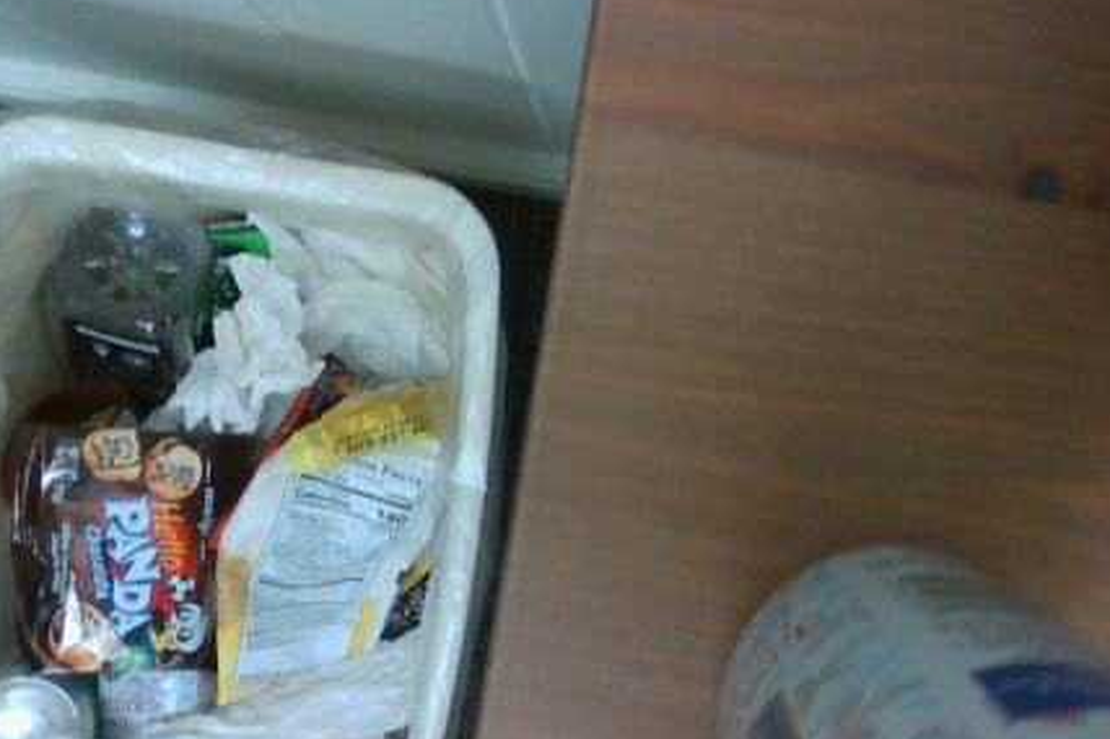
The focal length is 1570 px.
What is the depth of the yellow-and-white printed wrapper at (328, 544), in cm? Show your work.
Actual size ≈ 8.7 cm
Opposite edges: (221, 544), (431, 544)
Apparent size = 431 - 221 = 210 px
Distance from the camera = focal length * actual size / apparent size = 1570 * 8.7 / 210 = 65.0 cm
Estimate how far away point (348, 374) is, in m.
0.682
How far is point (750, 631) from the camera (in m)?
0.244
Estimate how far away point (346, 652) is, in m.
0.701
